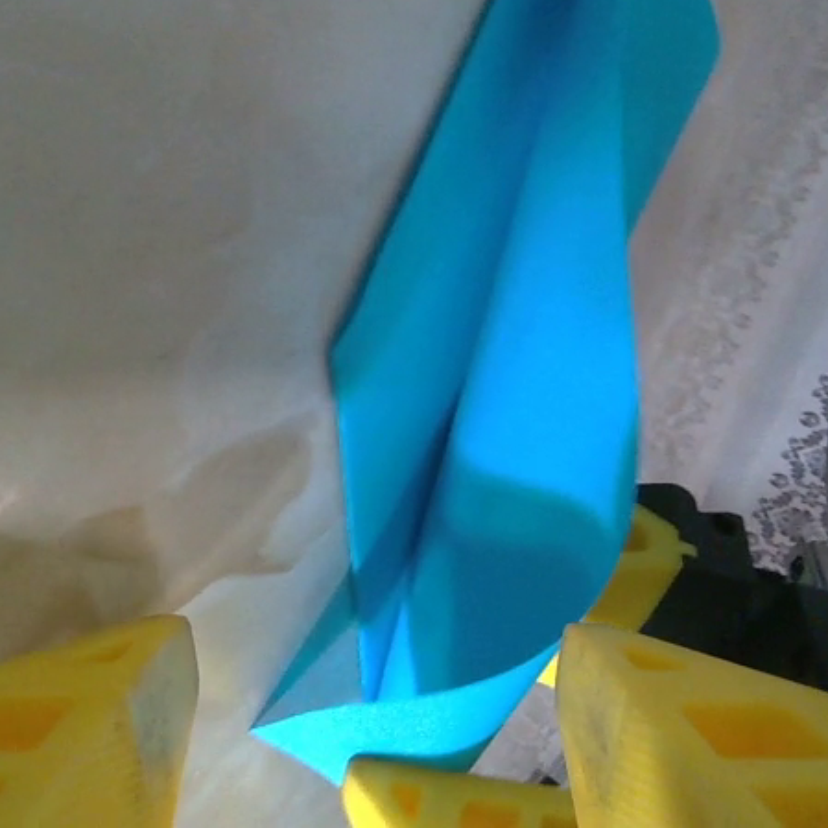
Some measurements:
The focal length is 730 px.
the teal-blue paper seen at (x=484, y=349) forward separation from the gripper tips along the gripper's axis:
48 millimeters
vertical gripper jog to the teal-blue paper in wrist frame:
up: 23 millimeters
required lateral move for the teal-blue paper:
right
